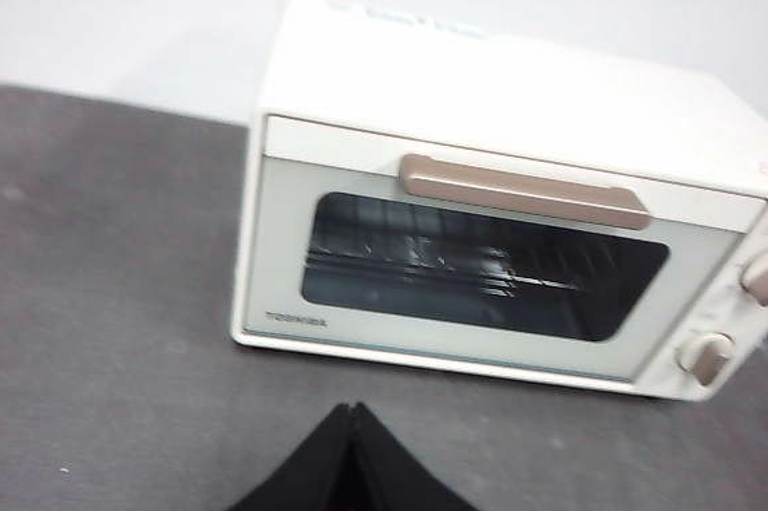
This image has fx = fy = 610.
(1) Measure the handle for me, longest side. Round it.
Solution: around 13 cm
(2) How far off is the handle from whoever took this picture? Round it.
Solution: around 31 cm
